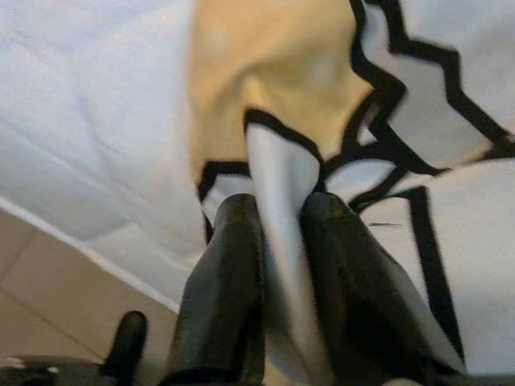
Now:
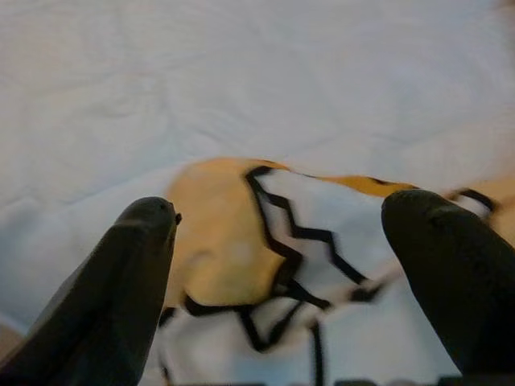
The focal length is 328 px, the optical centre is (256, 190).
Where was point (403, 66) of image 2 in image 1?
out of view
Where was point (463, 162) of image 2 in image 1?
out of view
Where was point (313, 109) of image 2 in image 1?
out of view
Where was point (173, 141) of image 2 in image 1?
out of view
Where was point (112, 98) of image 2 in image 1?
out of view
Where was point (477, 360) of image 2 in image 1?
on the gripper
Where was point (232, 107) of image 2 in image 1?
out of view
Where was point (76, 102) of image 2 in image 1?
out of view
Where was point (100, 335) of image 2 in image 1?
on the gripper
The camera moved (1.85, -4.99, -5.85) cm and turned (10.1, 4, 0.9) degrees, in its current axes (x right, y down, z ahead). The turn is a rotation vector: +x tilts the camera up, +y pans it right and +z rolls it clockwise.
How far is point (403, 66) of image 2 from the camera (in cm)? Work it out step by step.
Match in image 1: out of view, so can't triangulate
Estimated depth ≈ 26.0 cm
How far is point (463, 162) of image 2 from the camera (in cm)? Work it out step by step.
Match in image 1: out of view, so can't triangulate
Estimated depth ≈ 21.5 cm
